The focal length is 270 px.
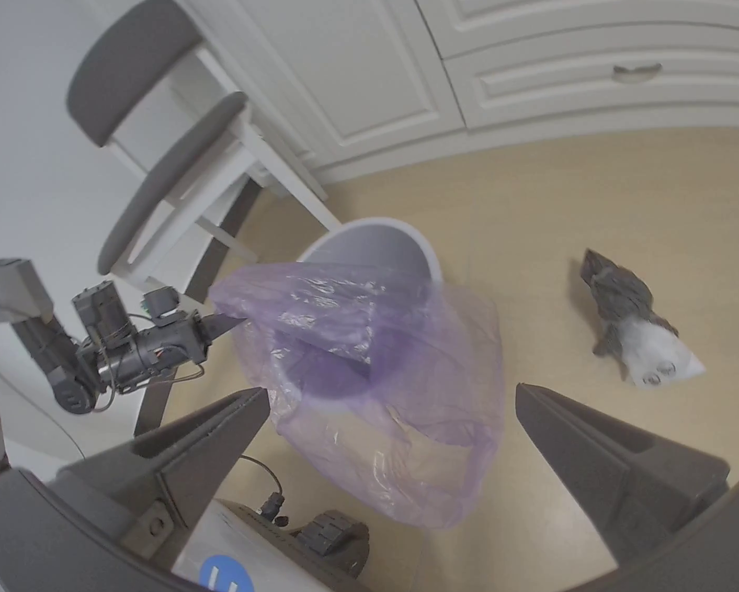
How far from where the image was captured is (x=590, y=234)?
15.22 inches

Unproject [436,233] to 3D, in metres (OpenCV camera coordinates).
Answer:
(0.148, -0.137, 0.573)

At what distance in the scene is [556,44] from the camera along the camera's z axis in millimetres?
295

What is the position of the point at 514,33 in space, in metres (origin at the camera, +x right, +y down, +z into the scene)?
(0.260, -0.466, 0.307)

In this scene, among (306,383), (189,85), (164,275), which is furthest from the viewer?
(164,275)

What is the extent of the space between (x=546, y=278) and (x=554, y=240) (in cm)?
8.0

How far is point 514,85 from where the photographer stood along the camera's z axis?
1.332 feet

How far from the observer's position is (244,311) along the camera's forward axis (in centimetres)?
28.0

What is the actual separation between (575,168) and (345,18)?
57.6cm

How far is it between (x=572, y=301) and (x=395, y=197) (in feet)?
1.647

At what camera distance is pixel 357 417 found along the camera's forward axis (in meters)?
0.223

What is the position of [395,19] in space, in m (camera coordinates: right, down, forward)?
(0.041, -0.515, 0.351)

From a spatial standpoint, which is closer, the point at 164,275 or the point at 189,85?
the point at 189,85

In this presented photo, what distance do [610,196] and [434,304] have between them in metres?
0.474

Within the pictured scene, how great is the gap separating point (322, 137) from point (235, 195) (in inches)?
24.70

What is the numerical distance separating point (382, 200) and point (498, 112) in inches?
14.83

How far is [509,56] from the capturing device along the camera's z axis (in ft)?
1.159

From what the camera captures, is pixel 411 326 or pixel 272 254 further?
pixel 272 254

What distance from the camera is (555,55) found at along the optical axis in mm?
316

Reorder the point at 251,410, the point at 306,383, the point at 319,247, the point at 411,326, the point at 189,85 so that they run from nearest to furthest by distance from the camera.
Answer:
1. the point at 251,410
2. the point at 411,326
3. the point at 306,383
4. the point at 319,247
5. the point at 189,85

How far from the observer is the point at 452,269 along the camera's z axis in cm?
51.8

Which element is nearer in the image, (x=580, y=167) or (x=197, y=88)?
(x=580, y=167)

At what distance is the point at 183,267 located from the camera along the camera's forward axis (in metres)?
0.965
